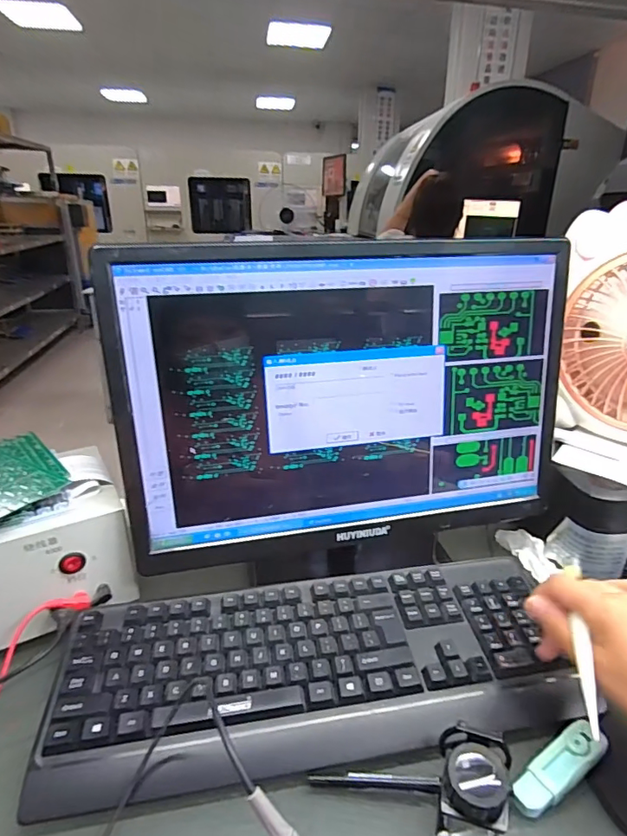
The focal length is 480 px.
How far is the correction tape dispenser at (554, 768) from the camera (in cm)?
34.9
